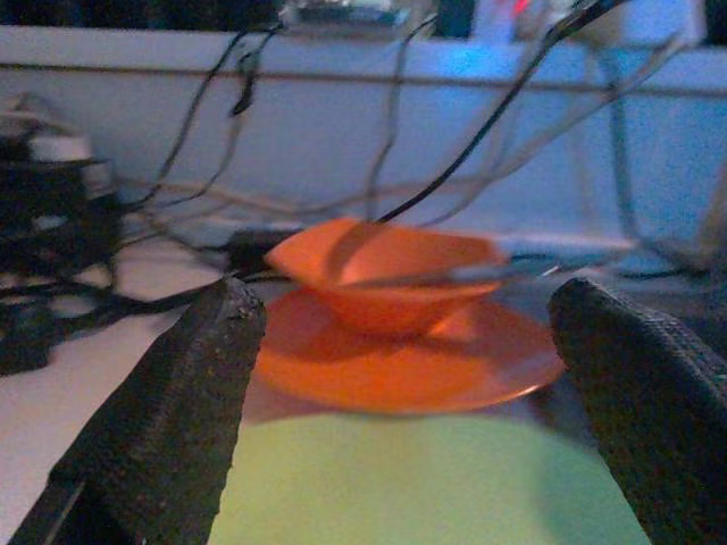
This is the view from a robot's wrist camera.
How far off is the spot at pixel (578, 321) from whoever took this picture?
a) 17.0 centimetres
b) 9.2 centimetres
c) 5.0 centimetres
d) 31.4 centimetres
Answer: b
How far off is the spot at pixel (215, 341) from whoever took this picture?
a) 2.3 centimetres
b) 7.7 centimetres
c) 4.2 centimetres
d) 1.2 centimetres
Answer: b
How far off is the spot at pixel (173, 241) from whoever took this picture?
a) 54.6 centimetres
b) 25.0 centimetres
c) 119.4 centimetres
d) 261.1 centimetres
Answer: a
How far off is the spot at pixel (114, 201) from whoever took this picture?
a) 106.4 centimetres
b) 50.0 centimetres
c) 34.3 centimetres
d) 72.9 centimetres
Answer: b
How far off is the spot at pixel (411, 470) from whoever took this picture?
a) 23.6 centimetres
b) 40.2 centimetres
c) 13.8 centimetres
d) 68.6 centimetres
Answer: a
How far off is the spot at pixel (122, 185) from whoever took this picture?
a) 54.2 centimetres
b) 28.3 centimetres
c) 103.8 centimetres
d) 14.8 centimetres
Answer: a
